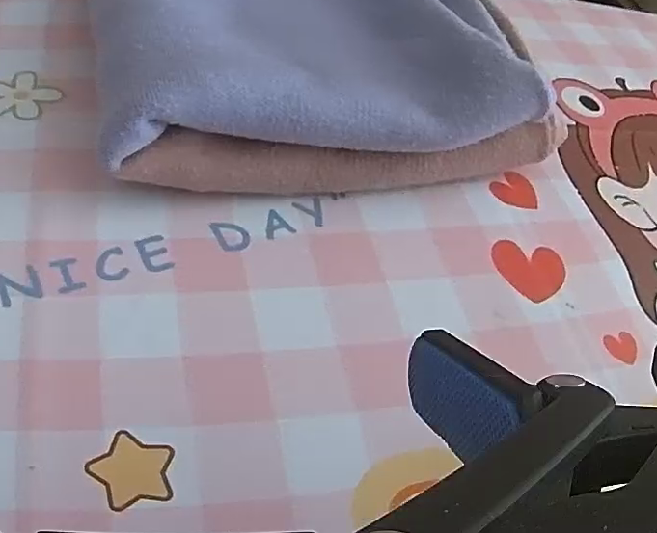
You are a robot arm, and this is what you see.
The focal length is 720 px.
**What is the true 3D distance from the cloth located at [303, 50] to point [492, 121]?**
0.080 m.

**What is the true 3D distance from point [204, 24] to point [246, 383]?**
0.134 m.

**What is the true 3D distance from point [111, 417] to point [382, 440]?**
0.083 m.

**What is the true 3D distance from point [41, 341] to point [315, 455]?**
0.093 m.

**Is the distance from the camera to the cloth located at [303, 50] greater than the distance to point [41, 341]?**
Yes.

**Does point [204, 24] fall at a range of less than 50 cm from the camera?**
Yes.

